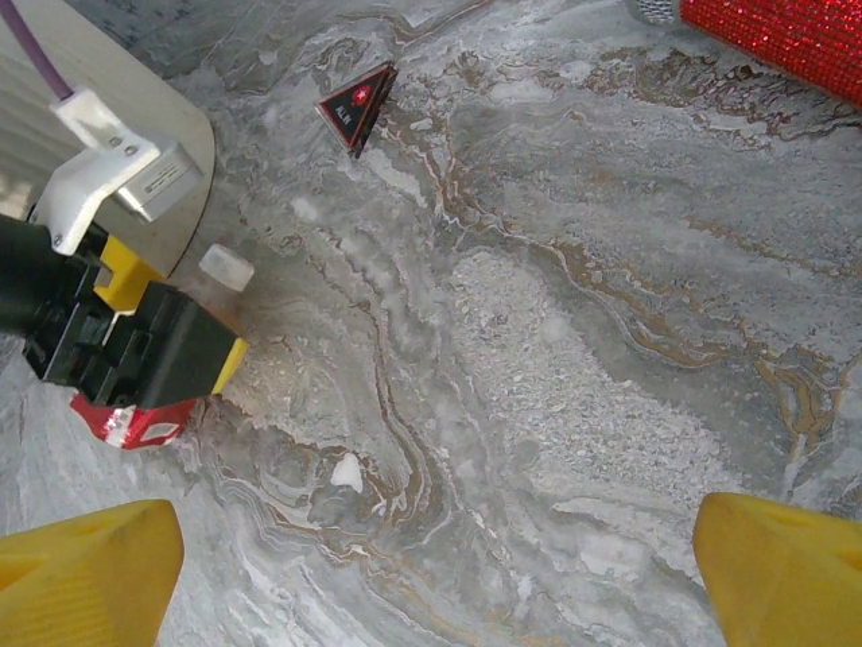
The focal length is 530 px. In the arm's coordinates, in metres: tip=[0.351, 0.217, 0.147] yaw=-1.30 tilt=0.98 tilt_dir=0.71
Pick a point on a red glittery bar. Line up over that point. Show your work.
Red glittery bar: pixel (812, 39)
Going straight down, the gripper lands at: (625, 535)
Error right in the image ≈ 0.096 m
Error up in the image ≈ 0.152 m
Image right, in the arm's axes = (cos(yaw), sin(yaw)) = (cos(-1.30), sin(-1.30)) = (0.267, -0.964)
Image up, in the arm's axes = (-sin(yaw), cos(yaw)) = (0.964, 0.267)
Move = error right · image right + error up · image up = 0.096 · (0.267, -0.964) + 0.152 · (0.964, 0.267) = (0.172, -0.052) m
Goal = tip + move = (0.351, 0.217) + (0.172, -0.052) = (0.523, 0.165) m
Length of the move = √(0.172² + (-0.052)²) = 0.180 m
Already lined up (within 0.02 m)? 0.180 ≥ 0.02, so no
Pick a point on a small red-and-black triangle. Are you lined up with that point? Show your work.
Small red-and-black triangle: pixel (352, 108)
Going straight down, the gripper lands at: (625, 535)
Error right in the image ≈ -0.126 m
Error up in the image ≈ 0.262 m
Image right, in the arm's axes = (cos(yaw), sin(yaw)) = (cos(-1.30), sin(-1.30)) = (0.267, -0.964)
Image up, in the arm's axes = (-sin(yaw), cos(yaw)) = (0.964, 0.267)
Move = error right · image right + error up · image up = -0.126 · (0.267, -0.964) + 0.262 · (0.964, 0.267) = (0.219, 0.191) m
Goal = tip + move = (0.351, 0.217) + (0.219, 0.191) = (0.570, 0.408) m
Length of the move = √(0.219² + 0.191²) = 0.291 m
Lined up (within 0.02 m)? 0.291 ≥ 0.02, so no
